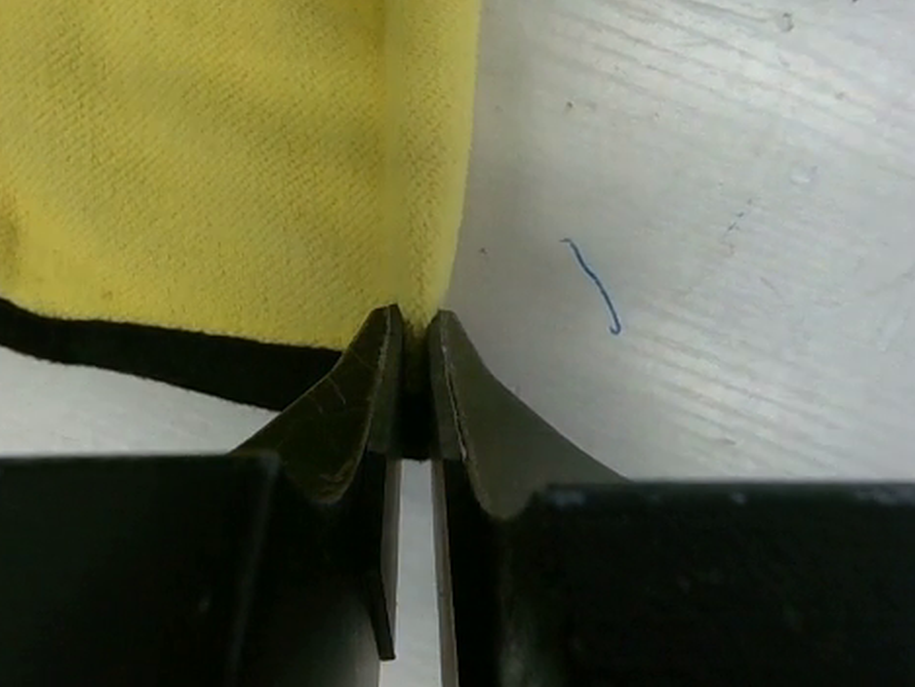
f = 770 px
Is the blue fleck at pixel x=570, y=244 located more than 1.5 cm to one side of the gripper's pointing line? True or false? True.
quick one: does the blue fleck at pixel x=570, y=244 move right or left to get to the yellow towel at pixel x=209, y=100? Left.
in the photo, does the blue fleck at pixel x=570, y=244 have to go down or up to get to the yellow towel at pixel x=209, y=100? Up.
